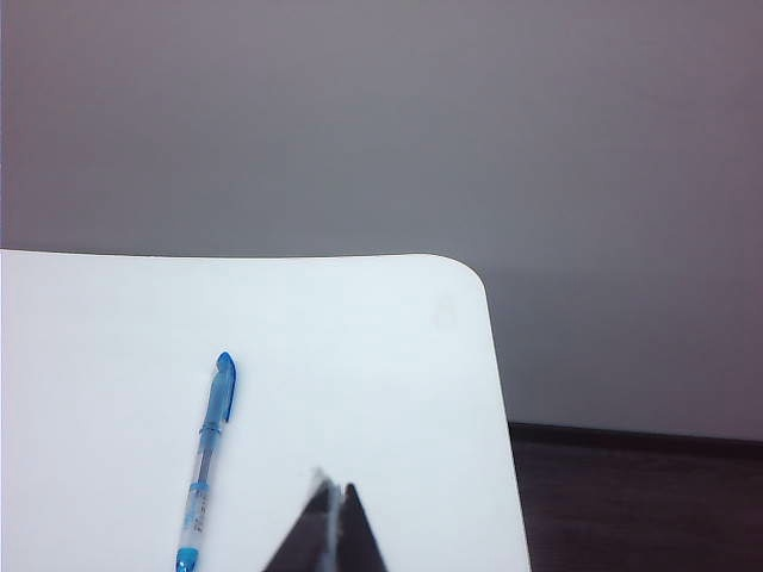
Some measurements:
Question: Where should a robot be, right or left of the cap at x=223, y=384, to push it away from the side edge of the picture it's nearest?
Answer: left

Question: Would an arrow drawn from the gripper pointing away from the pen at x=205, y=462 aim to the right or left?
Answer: right

